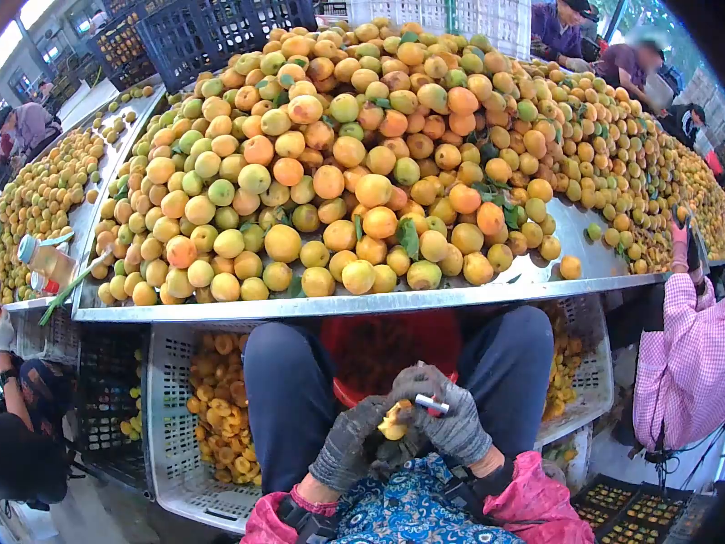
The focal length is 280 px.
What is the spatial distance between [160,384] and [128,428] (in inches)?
16.26

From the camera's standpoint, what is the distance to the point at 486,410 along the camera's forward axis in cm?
34.7

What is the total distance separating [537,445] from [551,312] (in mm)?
415

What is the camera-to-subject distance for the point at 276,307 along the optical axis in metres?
0.377

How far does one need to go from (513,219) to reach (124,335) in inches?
46.57

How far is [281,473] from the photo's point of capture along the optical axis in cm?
29.6

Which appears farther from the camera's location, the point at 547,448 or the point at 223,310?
the point at 547,448

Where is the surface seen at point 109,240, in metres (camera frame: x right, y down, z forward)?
(-0.529, -0.079, 0.404)

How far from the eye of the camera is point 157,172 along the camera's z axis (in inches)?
14.64

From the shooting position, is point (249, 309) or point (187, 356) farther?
point (187, 356)

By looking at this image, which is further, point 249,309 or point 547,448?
point 547,448

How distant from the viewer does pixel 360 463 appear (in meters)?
0.284

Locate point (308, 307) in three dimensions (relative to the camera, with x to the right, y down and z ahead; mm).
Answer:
(-74, 48, 374)

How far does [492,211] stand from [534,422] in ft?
1.092

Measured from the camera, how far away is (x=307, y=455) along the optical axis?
305 millimetres

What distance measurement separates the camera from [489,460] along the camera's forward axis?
258mm

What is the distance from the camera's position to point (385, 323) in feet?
2.501

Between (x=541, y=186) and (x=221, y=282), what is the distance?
0.590 m

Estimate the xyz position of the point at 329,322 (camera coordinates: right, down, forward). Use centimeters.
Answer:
(-7.1, 11.0, 60.0)

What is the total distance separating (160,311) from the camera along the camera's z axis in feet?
1.239

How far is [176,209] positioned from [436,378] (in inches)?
18.42
